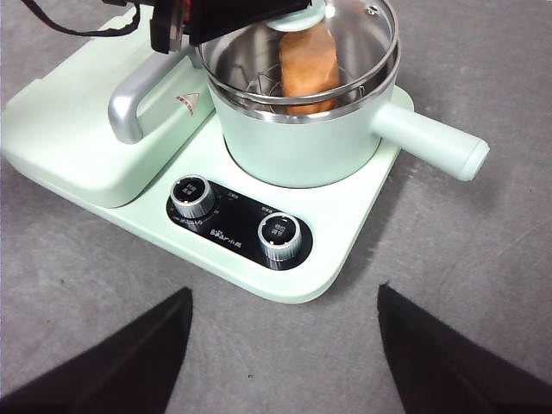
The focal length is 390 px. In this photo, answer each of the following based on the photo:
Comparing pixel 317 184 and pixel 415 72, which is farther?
pixel 415 72

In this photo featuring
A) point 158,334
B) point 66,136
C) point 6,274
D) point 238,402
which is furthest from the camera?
point 6,274

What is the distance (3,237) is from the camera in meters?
0.401

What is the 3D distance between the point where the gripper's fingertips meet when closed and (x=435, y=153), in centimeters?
20.3

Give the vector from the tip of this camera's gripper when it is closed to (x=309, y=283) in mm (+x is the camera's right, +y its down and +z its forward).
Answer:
(19, 29, 171)

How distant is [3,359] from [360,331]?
1.002 feet

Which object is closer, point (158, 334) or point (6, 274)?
point (158, 334)

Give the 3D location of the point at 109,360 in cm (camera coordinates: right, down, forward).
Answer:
(-3.5, 3.2, 8.0)

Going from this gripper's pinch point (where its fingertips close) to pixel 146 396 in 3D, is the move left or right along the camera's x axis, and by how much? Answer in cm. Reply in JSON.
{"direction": "left", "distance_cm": 3.3}

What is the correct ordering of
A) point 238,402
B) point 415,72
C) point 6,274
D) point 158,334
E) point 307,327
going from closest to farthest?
1. point 158,334
2. point 238,402
3. point 307,327
4. point 6,274
5. point 415,72

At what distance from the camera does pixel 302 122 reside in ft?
0.902

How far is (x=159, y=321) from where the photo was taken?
0.318 feet

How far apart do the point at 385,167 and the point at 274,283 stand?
0.481ft

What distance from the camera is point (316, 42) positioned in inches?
11.91

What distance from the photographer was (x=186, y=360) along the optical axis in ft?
1.059

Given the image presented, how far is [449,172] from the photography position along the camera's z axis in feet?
0.923

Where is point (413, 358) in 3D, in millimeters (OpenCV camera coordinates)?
(31, 37, 94)

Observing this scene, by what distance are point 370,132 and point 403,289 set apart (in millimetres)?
141

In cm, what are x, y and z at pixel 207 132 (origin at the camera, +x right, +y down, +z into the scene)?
(-7.5, -7.3, 38.6)

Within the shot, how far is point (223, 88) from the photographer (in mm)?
285

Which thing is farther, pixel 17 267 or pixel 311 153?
pixel 17 267

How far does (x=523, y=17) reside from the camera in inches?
21.49

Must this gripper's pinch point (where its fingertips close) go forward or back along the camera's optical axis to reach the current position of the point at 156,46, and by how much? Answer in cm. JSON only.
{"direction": "forward", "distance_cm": 12.9}

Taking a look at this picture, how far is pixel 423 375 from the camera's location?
90mm

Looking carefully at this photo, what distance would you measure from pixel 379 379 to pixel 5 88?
59.5cm

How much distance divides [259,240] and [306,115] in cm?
10.8

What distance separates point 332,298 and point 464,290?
114mm
